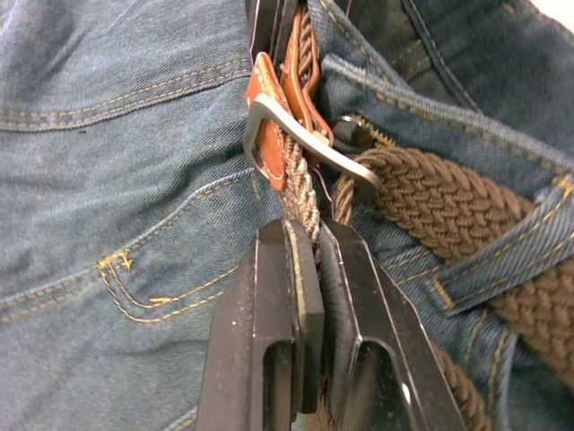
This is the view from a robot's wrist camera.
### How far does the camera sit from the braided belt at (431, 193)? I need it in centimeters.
I'd estimate 9.2 centimeters.

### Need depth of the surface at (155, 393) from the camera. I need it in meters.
Its depth is about 0.136 meters.

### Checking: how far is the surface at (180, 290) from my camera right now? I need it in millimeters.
Somewhere near 139 millimeters.

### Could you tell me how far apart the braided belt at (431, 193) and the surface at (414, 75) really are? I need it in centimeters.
They're about 6.8 centimeters apart.

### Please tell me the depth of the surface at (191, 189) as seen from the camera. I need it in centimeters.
I'd say 15.0 centimeters.

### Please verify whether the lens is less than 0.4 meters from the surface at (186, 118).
yes

